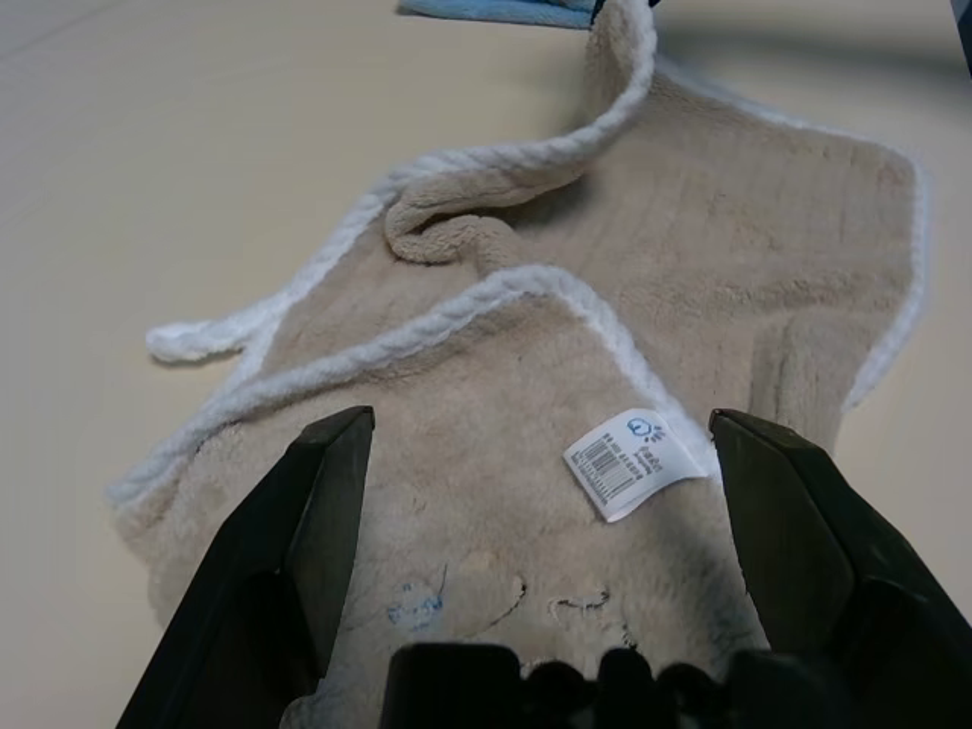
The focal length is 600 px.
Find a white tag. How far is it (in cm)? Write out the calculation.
Pixel: (635, 459)
Opposite edges: (588, 493), (675, 435)
Apparent size = √((675 - 588)² + (493 - 435)²) = 105 px
True size ≈ 2.8 cm
Depth = focal length · true size / apparent size = 600 · 2.8 / 105 = 16.0 cm
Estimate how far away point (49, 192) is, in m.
0.27
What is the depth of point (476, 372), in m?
0.18
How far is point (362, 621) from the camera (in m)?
0.14
